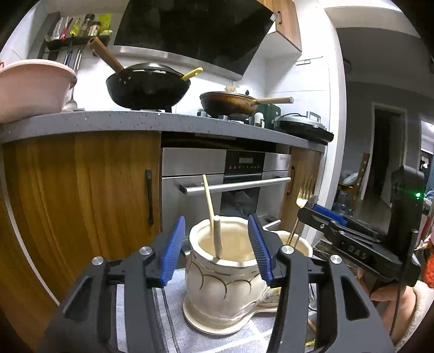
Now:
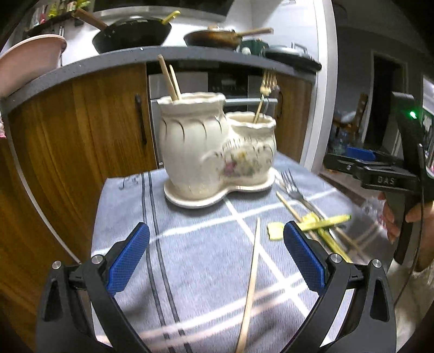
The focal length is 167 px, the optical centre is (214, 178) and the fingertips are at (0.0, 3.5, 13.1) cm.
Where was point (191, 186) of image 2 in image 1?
[220, 318]
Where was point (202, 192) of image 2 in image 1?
[230, 322]
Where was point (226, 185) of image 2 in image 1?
[253, 310]
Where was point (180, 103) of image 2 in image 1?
[227, 264]
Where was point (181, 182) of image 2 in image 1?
[210, 317]
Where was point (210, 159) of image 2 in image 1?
[248, 306]
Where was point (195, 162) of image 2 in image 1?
[233, 310]
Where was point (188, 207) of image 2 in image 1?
[213, 334]
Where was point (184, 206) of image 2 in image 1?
[209, 332]
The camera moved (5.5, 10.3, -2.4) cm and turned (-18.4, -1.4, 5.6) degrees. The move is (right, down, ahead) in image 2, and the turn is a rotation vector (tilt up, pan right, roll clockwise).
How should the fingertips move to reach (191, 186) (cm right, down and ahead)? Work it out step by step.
Same point in image 1: (220, 318)
Lens distortion: too large to triangulate
Depth by eye ≈ 21.4 cm
Right of the camera = (x − centre x) × depth / focal length = (191 − 214) × 21.4 / 167 = -2.9 cm
Down from the camera = (y − centre y) × depth / focal length = (186 − 178) × 21.4 / 167 = 1.0 cm
From the fingertips = (right, down, depth) − fingertips = (-2.9, 1.0, 21.4) − (0.0, 3.5, 13.1) = (-2.9, -2.5, 8.3) cm
Between the fingers? no
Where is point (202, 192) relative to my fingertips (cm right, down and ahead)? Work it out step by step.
Same point in image 1: (230, 322)
Lens distortion: too large to triangulate
Depth by eye ≈ 22.3 cm
Right of the camera = (x − centre x) × depth / focal length = (202 − 214) × 22.3 / 167 = -1.6 cm
Down from the camera = (y − centre y) × depth / focal length = (192 − 178) × 22.3 / 167 = 1.9 cm
From the fingertips = (right, down, depth) − fingertips = (-1.6, 1.9, 22.3) − (0.0, 3.5, 13.1) = (-1.6, -1.6, 9.2) cm
Between the fingers? no
